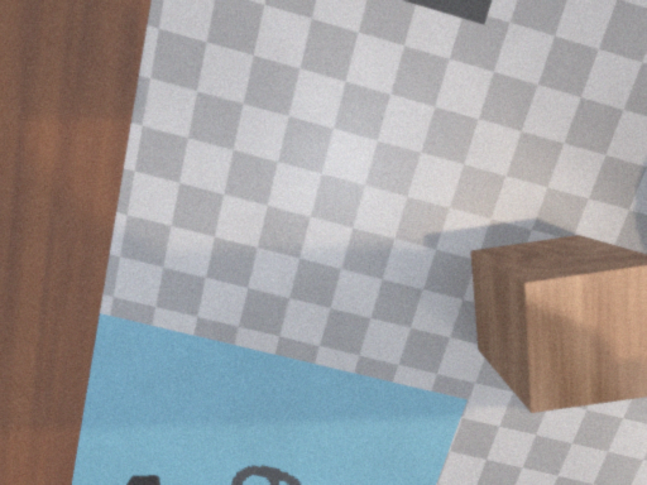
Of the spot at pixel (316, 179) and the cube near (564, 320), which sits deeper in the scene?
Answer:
the spot at pixel (316, 179)
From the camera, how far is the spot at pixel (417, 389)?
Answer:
117 millimetres
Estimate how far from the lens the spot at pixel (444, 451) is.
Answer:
122 millimetres
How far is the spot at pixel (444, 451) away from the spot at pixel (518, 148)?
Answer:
90 millimetres
